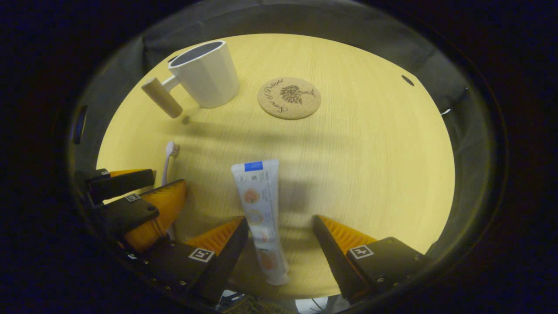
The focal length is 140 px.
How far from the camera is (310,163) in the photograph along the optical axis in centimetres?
14.7

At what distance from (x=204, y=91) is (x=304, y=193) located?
173 mm

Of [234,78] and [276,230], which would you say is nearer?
[276,230]

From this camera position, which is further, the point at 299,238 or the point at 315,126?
the point at 315,126

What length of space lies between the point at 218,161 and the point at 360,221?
0.590 feet

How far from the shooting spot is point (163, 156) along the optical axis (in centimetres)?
14.9

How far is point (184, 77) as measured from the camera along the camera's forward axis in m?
0.09

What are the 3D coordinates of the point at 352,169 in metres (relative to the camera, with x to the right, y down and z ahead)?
(0.083, 0.012, 0.144)

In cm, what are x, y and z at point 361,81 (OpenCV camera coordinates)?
(15.6, -17.2, 19.3)

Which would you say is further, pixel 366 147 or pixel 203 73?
pixel 366 147

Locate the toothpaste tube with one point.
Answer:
(261,214)

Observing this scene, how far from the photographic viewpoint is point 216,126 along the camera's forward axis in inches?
6.31

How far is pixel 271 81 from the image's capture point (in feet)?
0.58

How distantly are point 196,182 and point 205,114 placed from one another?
10.5 centimetres

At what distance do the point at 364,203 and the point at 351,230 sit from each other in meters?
0.05

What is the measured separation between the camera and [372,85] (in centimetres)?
19.1

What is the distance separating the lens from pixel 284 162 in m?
0.15

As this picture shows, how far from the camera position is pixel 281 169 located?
0.477 feet
